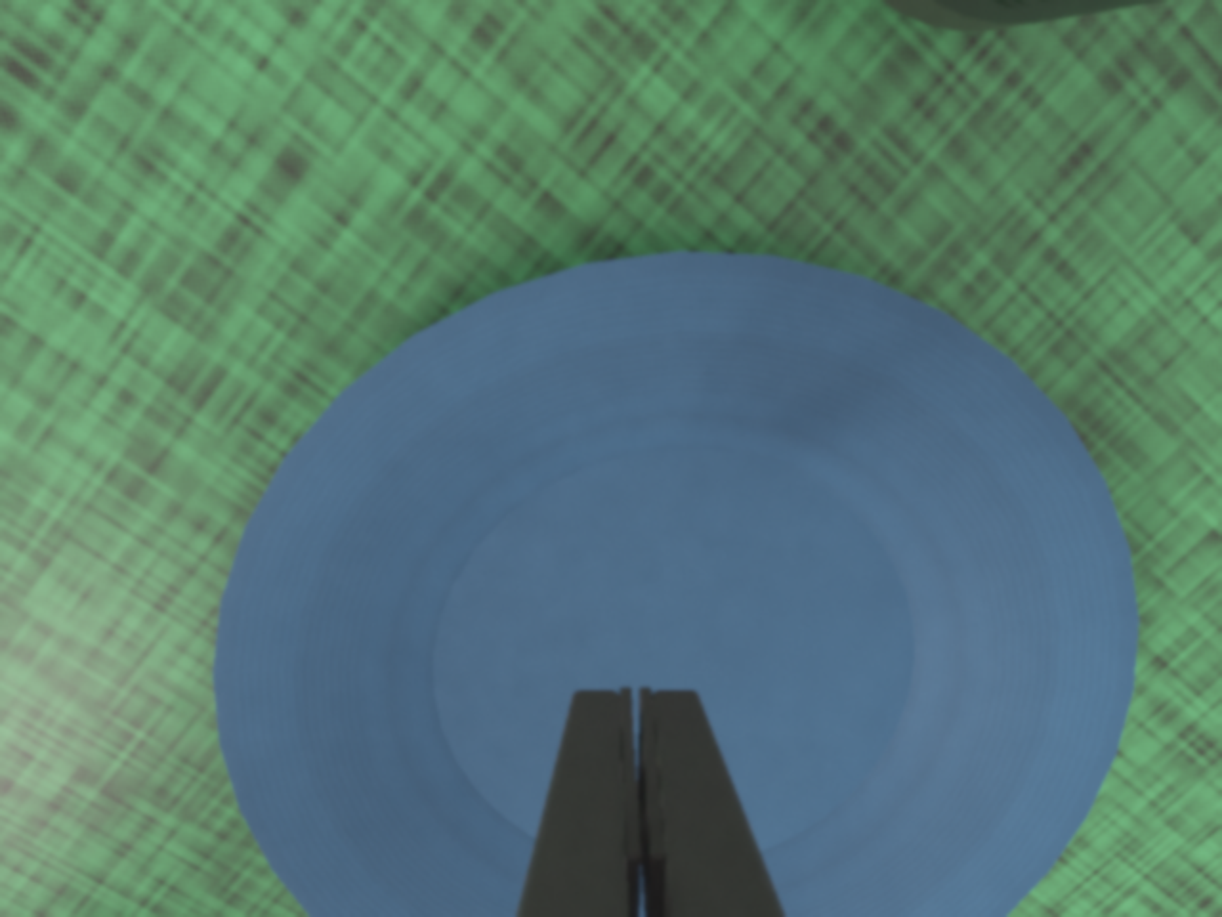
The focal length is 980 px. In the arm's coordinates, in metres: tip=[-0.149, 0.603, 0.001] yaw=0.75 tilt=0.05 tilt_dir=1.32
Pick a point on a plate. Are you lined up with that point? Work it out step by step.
Plate: at (682, 543)
Where the gripper would land: (616, 596)
Error right in the image ≈ 0.012 m
Error up in the image ≈ 0.010 m
Image right, in the arm's axes = (cos(yaw), sin(yaw)) = (cos(0.75), sin(0.75)) = (0.732, 0.682)
Image up, in the arm's axes = (-sin(yaw), cos(yaw)) = (-0.682, 0.732)
Move = error right × image right + error up × image up = 0.012 × (0.732, 0.682) + 0.010 × (-0.682, 0.732) = (0.002, 0.016) m
Goal = tip + move = (-0.149, 0.603) + (0.002, 0.016) = (-0.147, 0.619) m
Distance to move = √(0.002² + 0.016²) = 0.016 m
Lined up (within 0.02 m)? 0.016 < 0.02, so yes
